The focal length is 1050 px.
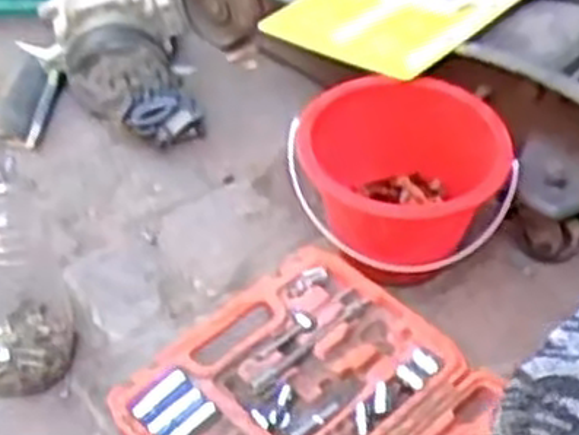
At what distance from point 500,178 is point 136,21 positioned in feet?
1.30

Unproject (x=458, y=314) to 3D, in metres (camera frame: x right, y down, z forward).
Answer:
(0.154, 0.088, 0.945)

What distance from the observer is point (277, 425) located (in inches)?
32.16

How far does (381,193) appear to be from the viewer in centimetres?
94.8

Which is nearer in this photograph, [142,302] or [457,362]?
[457,362]

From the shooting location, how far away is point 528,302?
0.95 m

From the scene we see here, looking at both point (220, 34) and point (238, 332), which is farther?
point (220, 34)

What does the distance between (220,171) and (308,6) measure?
0.18 m

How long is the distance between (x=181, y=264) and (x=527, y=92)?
0.35m

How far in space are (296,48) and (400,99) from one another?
19.7 cm

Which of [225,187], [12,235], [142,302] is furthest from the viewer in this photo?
[225,187]

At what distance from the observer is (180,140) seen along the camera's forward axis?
40.89 inches

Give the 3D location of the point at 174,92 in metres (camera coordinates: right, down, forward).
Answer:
(-0.112, -0.121, 1.043)

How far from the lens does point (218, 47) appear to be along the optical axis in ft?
3.76

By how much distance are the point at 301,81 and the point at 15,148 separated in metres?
0.30

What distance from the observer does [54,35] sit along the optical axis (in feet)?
3.54

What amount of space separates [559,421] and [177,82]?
0.84m

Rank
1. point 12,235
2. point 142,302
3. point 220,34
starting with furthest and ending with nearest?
1. point 220,34
2. point 142,302
3. point 12,235

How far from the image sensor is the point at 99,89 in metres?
1.04

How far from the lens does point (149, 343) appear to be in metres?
0.89

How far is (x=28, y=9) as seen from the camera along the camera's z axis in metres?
1.18

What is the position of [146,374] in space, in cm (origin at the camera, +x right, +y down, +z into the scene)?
(-11.2, 12.3, 82.5)

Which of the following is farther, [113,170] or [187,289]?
[113,170]
